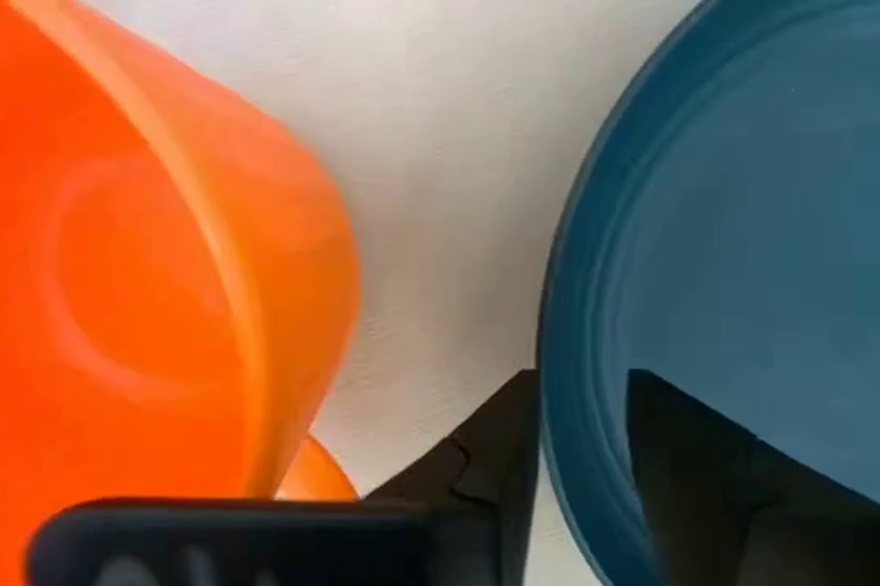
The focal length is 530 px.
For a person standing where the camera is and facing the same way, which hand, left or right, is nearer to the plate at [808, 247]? right
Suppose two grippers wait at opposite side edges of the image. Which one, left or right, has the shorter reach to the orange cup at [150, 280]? left
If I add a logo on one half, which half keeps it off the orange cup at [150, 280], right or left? right
